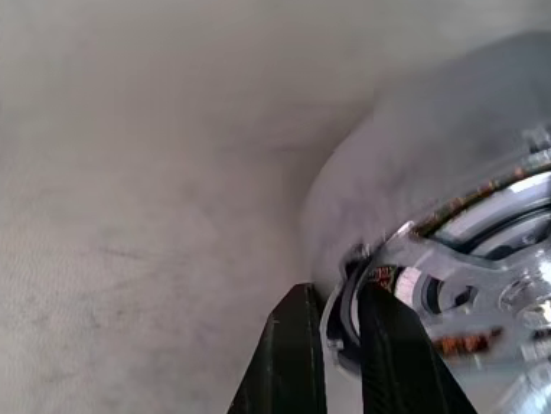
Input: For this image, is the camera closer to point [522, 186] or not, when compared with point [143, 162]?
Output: Yes.
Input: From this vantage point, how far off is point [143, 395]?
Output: Approximately 13.1 cm.
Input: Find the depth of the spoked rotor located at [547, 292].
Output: Approximately 9.8 cm.
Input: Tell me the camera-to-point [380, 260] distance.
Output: Approximately 8.5 cm.
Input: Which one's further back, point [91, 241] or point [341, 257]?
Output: Point [91, 241].
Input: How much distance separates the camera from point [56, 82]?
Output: Approximately 10.0 cm.
